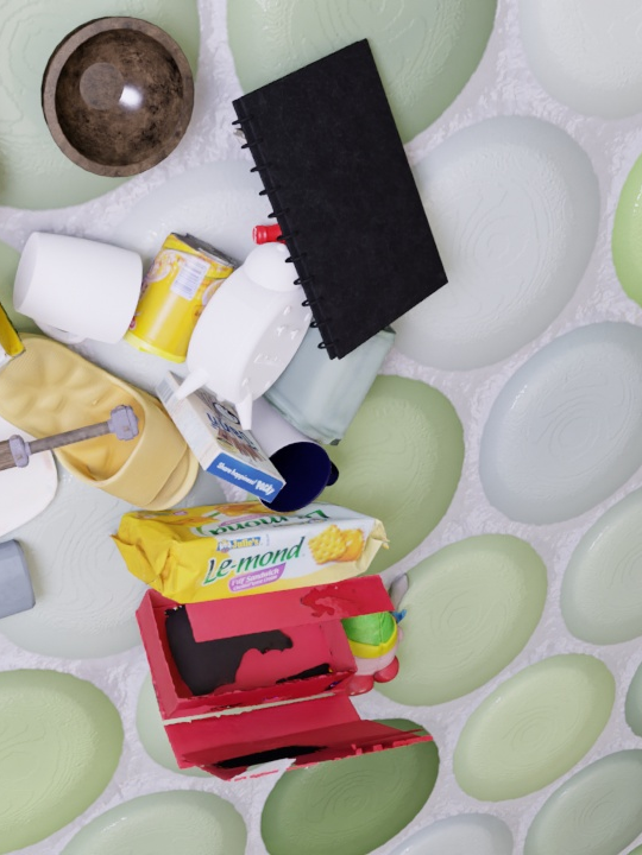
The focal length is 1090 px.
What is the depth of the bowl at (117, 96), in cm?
86.2
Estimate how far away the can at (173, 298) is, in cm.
96.3
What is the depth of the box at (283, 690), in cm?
108.2
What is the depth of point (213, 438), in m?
0.985
